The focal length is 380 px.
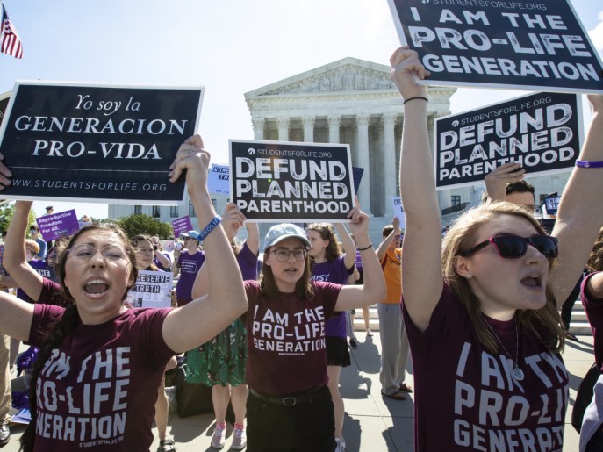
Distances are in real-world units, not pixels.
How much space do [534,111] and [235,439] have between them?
4184 millimetres

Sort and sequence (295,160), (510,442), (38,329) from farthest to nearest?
(295,160) → (38,329) → (510,442)

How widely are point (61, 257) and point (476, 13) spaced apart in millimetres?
2856

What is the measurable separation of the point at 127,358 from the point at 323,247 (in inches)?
118

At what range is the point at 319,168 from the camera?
11.6 ft

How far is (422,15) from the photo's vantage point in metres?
2.29

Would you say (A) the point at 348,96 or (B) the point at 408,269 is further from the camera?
(A) the point at 348,96

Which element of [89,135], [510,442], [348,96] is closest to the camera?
[510,442]

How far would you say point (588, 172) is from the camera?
1960 millimetres

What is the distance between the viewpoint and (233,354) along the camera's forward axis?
4120 millimetres

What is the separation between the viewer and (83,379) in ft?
5.28

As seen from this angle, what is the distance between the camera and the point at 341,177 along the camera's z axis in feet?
11.7

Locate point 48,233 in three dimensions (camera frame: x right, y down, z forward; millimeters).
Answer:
(-4765, 149, 7075)

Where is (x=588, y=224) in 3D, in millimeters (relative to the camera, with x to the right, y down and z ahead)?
(1435, -9, 1878)

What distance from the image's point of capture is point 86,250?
5.86 ft

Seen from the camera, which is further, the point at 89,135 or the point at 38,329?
the point at 89,135

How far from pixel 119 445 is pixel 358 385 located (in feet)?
14.6

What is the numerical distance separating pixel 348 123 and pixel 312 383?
43346 mm

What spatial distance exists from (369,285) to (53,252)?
4.04 metres

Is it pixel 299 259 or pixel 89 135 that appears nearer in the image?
pixel 89 135

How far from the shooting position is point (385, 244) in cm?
537

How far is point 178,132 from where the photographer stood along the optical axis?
2.33 meters

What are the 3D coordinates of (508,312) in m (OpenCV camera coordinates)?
(0.89, 0.37, 1.62)
